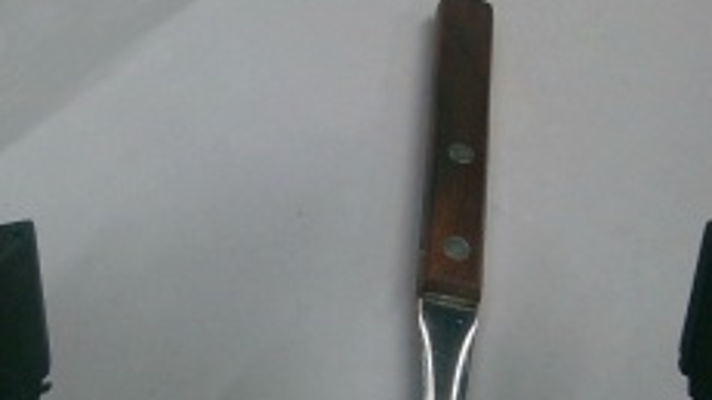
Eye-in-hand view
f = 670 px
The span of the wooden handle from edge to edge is 13 millimetres.
